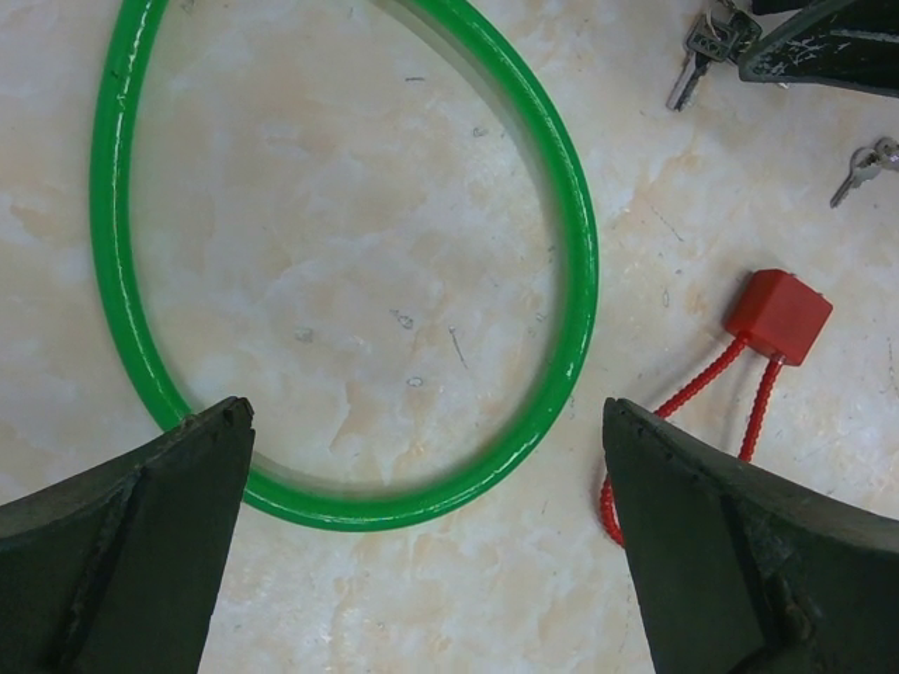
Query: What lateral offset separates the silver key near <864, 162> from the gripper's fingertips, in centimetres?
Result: right: 20.2 cm
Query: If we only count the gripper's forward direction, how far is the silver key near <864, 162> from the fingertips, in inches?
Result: roughly 6.3 in
